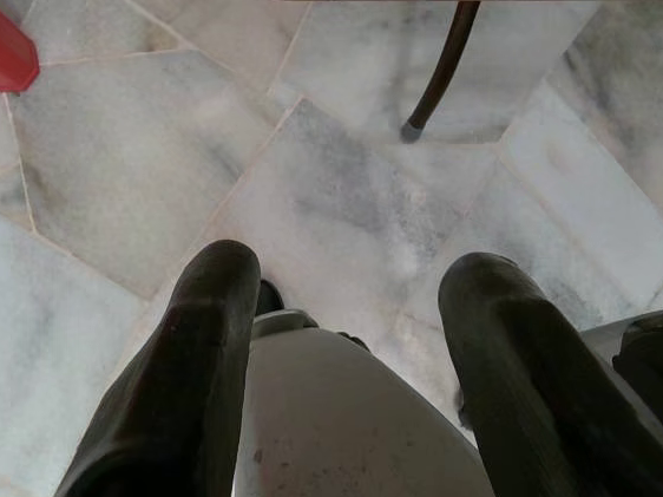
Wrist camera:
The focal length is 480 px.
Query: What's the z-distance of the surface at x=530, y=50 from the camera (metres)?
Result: 0.693 metres
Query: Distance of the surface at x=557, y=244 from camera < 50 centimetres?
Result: no
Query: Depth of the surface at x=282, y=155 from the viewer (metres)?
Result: 0.641 metres
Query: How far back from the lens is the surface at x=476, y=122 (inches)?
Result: 26.7 inches
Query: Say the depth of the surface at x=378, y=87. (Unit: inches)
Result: 26.0 inches
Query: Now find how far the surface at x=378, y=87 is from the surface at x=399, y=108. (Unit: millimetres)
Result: 40 millimetres
